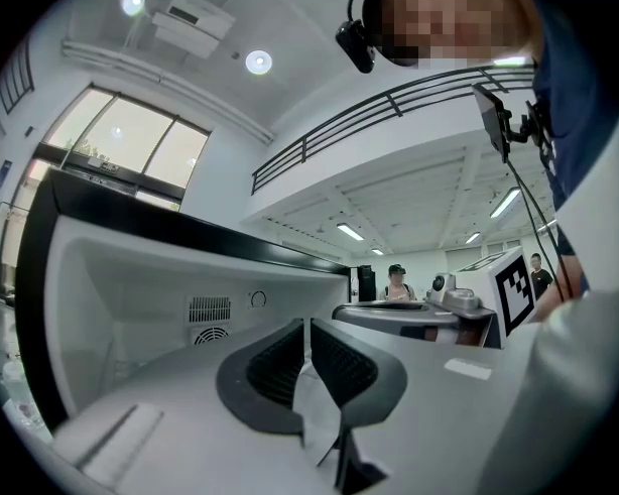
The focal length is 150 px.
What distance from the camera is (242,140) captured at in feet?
10.237

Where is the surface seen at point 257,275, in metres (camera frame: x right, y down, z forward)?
(-0.051, 0.028, 0.142)

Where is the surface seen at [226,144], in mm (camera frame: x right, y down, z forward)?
(-1896, -2364, 2804)

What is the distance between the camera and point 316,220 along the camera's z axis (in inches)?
137.18

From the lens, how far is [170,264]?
0.252 feet

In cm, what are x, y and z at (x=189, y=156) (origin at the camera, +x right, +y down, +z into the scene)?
(-250.4, -189.6, 236.0)

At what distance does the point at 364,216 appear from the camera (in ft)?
10.486

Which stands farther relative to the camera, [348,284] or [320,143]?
[320,143]

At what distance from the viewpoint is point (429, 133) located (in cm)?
102.0

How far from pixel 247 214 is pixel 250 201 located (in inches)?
13.28

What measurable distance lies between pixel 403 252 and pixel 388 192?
4.222 m

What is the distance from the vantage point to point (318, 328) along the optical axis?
0.096 metres

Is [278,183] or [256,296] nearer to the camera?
[256,296]

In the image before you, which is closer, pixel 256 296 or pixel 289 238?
pixel 256 296

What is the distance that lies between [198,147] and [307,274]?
4.030 m

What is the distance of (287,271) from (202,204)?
309.8cm

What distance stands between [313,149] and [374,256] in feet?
17.109

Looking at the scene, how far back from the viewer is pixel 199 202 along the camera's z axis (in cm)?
236.4

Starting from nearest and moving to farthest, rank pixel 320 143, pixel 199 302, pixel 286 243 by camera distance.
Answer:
pixel 199 302 < pixel 320 143 < pixel 286 243

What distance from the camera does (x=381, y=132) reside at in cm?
140.1

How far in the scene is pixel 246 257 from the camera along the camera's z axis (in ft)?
0.382

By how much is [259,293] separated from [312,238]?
4373 mm

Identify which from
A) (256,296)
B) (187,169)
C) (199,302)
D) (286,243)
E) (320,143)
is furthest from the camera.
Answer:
(286,243)
